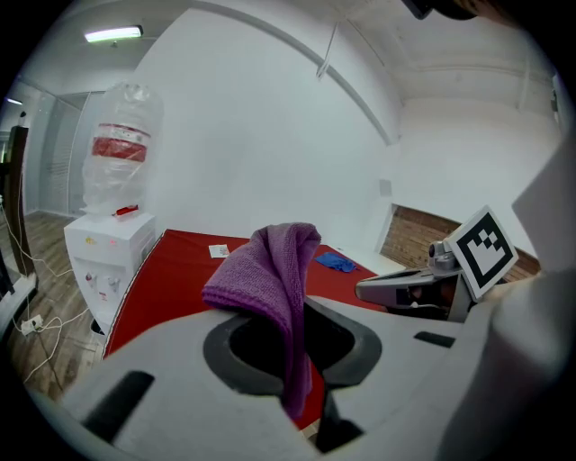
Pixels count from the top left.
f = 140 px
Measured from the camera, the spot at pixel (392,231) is 160 cm away.
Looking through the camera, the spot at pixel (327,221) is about 113 cm away.
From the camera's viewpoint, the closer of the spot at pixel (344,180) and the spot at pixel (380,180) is the spot at pixel (344,180).
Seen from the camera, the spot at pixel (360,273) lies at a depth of 80 cm.
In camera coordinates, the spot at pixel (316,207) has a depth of 103 cm.
